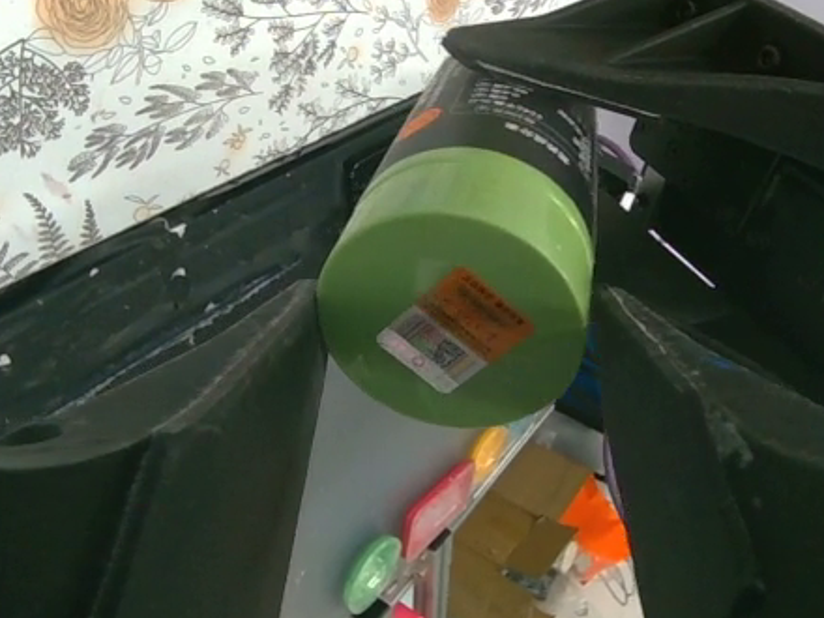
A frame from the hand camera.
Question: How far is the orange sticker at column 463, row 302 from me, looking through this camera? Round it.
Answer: I'd estimate 5 inches.

